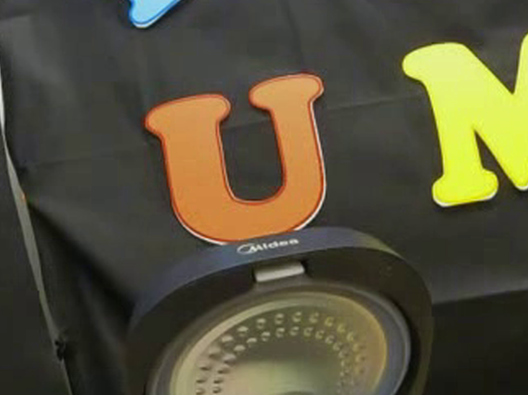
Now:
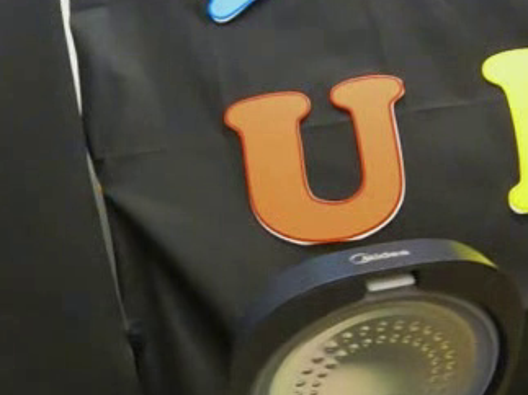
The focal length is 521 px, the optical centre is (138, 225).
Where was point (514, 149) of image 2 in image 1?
[435, 143]
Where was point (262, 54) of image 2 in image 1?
[182, 57]
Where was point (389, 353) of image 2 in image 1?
[292, 346]
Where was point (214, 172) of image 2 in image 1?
[136, 176]
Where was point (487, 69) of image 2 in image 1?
[407, 64]
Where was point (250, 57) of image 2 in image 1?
[171, 61]
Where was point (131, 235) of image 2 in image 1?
[55, 243]
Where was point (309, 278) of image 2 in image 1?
[197, 269]
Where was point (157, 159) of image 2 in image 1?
[79, 164]
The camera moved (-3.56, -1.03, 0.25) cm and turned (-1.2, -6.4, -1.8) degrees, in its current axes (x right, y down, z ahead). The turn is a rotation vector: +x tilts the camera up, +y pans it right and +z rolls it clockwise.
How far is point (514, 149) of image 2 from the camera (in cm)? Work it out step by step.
In image 1: (435, 143)
Lens distortion: too large to triangulate
Depth ≈ 64.0 cm
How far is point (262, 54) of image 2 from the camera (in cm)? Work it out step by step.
In image 1: (182, 57)
Lens distortion: too large to triangulate
Depth ≈ 87.0 cm
